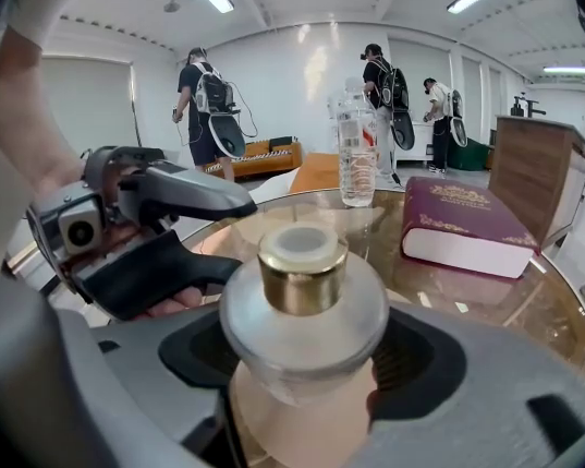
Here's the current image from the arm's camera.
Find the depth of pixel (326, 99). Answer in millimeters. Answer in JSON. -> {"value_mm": 2444}
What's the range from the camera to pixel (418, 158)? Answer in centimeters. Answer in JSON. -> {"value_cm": 230.6}
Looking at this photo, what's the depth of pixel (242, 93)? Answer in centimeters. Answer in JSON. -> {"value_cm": 252.3}
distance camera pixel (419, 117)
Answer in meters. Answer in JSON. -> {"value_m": 2.266}
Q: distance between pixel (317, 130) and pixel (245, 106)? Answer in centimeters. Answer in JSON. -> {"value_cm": 152.2}
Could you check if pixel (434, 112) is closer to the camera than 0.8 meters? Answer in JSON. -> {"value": false}
